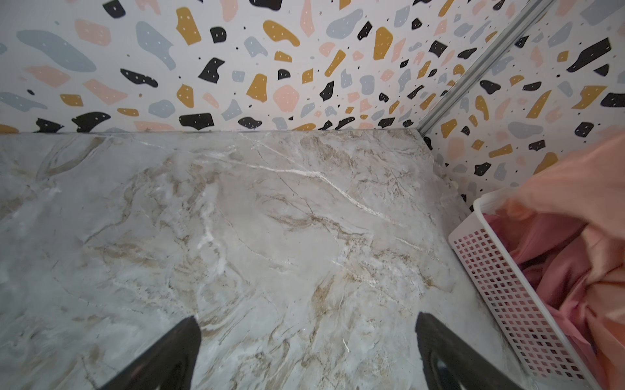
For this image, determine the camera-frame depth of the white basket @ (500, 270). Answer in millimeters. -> 406
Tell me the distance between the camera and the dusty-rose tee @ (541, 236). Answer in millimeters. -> 415
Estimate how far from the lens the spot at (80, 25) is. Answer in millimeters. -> 252
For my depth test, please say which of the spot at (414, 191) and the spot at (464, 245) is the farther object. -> spot at (414, 191)
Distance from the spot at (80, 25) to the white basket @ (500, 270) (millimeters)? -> 706
